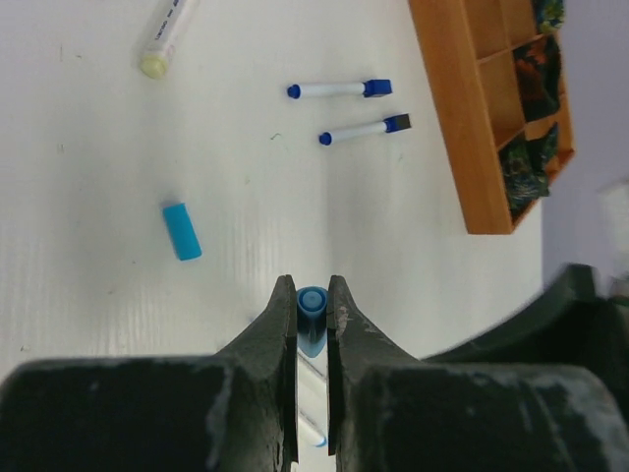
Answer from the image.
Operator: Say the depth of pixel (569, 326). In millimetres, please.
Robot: It's 158 mm away.
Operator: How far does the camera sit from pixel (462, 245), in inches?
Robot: Its depth is about 16.6 in.
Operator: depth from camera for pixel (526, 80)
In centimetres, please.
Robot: Its depth is about 39.8 cm.
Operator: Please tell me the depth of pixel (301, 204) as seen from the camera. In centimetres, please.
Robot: Approximately 27.0 cm.
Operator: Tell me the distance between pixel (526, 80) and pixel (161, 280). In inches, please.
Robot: Best guess: 15.9 in.
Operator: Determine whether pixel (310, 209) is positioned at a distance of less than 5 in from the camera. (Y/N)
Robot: N
